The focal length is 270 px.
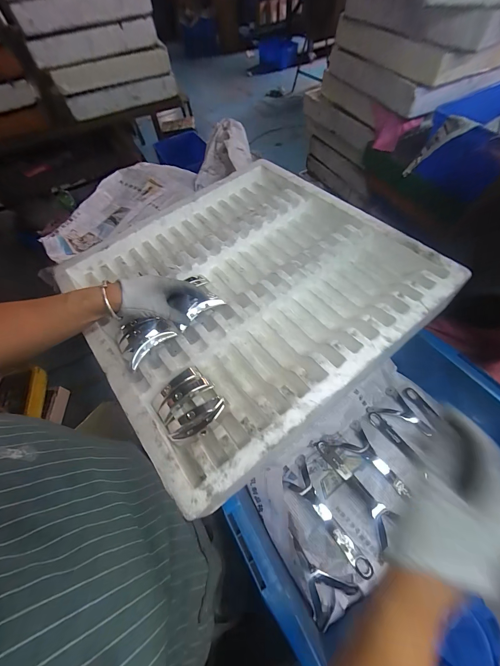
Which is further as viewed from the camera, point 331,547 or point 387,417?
point 387,417

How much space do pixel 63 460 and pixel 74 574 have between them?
8.9 centimetres

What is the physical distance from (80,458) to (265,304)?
31.3 cm

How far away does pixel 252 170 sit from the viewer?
0.684m

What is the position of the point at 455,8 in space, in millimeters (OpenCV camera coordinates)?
(575, -896, 769)

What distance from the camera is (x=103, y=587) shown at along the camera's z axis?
162 mm

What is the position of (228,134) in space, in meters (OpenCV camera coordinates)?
(-0.057, -0.578, 0.821)

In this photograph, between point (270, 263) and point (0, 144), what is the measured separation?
5.271 feet

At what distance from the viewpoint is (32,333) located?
0.355 m

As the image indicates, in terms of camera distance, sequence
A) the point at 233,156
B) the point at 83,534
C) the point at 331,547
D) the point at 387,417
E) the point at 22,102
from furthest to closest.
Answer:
the point at 22,102 > the point at 233,156 > the point at 387,417 > the point at 331,547 > the point at 83,534

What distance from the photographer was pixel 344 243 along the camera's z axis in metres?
0.497

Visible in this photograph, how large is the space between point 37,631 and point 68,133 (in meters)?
1.922

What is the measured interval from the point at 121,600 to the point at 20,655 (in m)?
0.061

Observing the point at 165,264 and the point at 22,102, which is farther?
the point at 22,102

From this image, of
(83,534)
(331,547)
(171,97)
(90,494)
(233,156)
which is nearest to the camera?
(83,534)

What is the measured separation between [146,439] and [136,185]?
2.600 ft

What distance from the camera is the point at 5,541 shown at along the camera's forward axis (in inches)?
6.21

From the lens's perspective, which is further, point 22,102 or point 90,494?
point 22,102

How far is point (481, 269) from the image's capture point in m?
0.405

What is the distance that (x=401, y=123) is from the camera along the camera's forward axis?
41.72 inches

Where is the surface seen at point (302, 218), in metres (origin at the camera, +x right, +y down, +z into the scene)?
(0.117, -0.245, 0.586)

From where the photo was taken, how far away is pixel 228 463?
0.319 metres

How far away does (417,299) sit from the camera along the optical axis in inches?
15.90
